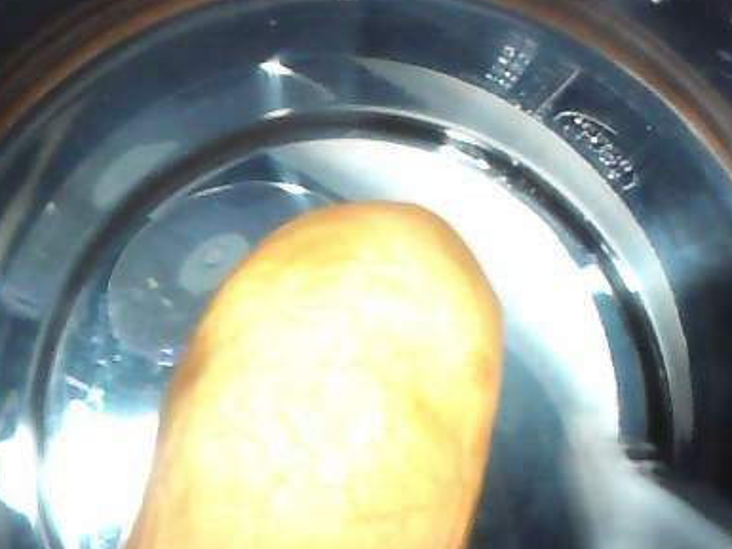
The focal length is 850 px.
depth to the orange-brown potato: 116 millimeters
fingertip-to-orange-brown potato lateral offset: Right 3 millimeters
